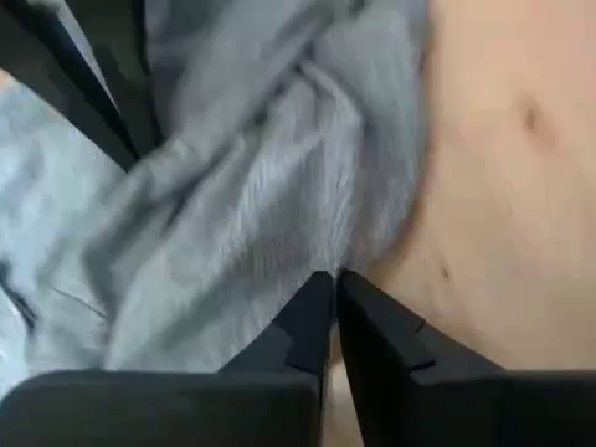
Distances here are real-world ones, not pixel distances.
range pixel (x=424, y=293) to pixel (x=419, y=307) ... 0.5 cm
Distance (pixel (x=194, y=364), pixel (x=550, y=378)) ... 11.3 cm
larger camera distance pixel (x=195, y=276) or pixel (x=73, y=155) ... pixel (x=73, y=155)
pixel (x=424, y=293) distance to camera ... 12.8 cm
